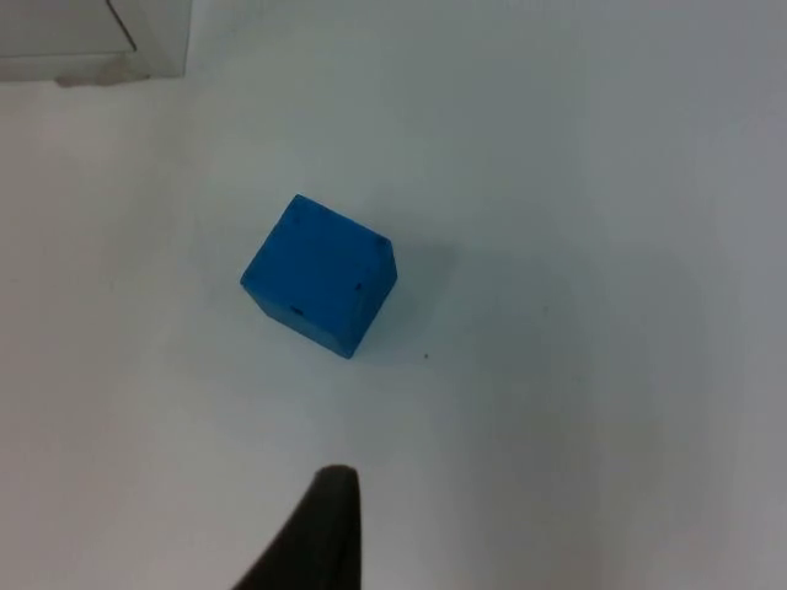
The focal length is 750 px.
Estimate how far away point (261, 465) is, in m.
0.349
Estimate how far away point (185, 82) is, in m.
0.419
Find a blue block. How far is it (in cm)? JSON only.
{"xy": [321, 275], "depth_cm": 32.3}
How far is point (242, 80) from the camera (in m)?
0.417
